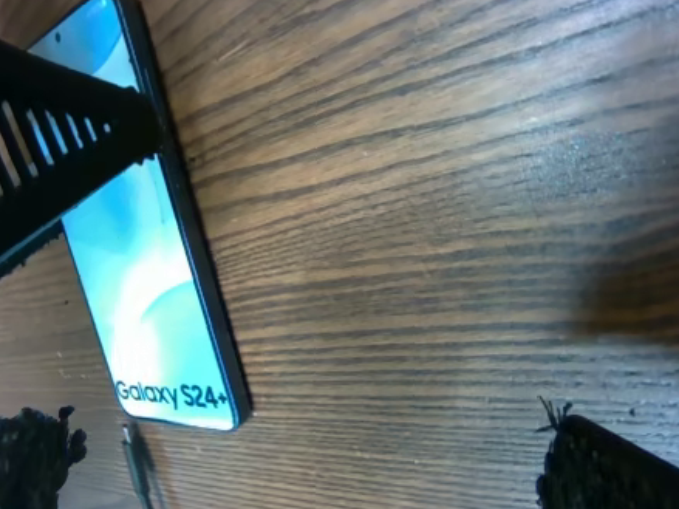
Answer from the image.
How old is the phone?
Can't tell from the photo

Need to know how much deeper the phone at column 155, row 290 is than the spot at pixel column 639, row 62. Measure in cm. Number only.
8.2

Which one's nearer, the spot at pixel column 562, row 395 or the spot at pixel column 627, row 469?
spot at pixel column 627, row 469

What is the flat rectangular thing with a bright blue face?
A smartphone

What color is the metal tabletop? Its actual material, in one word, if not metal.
Wood

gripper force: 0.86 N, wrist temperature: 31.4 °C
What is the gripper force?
The gripper force is 0.86 N.

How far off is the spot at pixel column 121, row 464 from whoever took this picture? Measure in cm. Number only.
24.1

